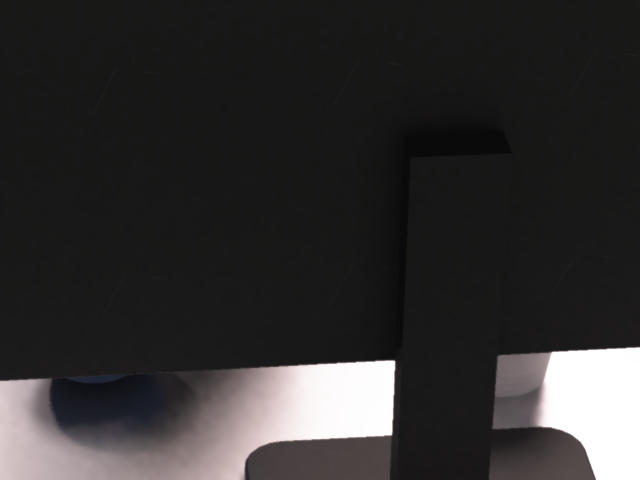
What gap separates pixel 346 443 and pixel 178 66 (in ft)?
1.124

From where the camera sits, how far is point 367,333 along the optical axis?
1.205m

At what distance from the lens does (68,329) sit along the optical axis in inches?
46.51

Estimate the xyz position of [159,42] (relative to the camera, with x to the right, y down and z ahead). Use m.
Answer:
(-0.084, -0.103, 1.094)

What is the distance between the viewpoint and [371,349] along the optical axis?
1.212m

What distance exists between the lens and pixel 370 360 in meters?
1.216

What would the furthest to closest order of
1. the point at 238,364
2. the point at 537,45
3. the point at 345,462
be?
the point at 345,462, the point at 238,364, the point at 537,45

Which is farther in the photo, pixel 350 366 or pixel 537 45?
pixel 350 366

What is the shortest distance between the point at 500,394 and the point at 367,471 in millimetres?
132

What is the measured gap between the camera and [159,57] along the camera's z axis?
3.604 feet

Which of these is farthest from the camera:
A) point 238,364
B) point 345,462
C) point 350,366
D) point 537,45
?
point 350,366

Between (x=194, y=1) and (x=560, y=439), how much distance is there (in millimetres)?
430

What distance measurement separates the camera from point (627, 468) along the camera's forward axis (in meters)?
1.345

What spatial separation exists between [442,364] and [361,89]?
172mm

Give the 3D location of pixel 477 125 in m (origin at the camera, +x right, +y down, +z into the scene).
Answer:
(0.086, -0.062, 1.141)

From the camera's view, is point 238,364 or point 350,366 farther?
point 350,366

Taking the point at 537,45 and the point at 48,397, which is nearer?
the point at 537,45

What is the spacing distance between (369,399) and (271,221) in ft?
0.916

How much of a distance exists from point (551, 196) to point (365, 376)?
0.299 m

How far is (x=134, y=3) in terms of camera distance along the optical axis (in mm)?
1081

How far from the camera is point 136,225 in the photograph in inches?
45.29

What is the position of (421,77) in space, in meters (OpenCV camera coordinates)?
(0.054, -0.087, 1.122)

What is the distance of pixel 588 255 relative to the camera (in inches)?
47.01
